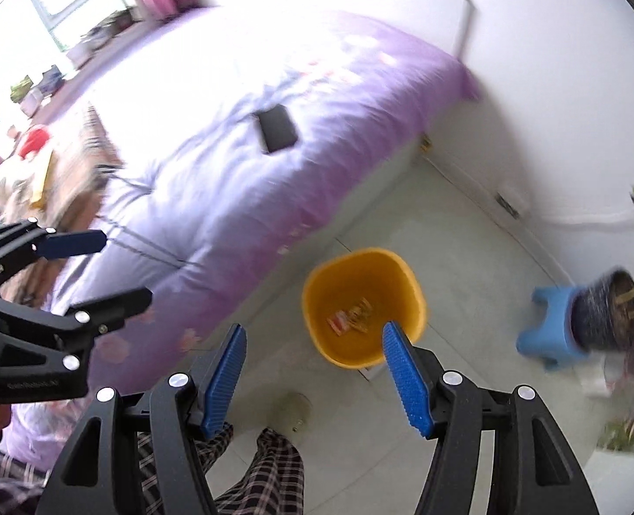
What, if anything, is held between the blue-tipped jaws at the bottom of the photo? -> Nothing; they are open and empty.
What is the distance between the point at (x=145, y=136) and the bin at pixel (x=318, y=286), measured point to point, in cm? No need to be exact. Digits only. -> 65
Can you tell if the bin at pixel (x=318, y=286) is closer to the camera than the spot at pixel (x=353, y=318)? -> Yep.
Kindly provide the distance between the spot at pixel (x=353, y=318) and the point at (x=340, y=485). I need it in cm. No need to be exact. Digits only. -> 59
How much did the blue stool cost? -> The photo does not show what the stool cost, so I cannot tell.
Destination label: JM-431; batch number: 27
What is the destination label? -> JM-431
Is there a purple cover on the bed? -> Yes, there is.
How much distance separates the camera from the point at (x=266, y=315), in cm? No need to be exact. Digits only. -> 87
